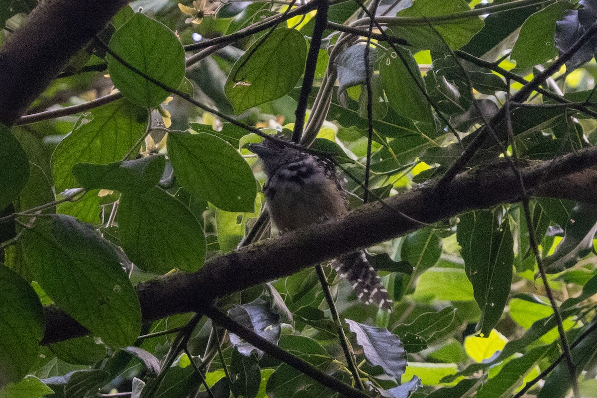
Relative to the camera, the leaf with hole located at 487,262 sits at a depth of 708 millimetres.
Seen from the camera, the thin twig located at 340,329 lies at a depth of 647 millimetres.
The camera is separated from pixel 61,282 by 531 millimetres.
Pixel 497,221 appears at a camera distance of 702 millimetres.
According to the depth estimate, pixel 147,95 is 535 millimetres from the camera.
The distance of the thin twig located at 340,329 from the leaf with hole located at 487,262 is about 146 millimetres.
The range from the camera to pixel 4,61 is 526 millimetres.
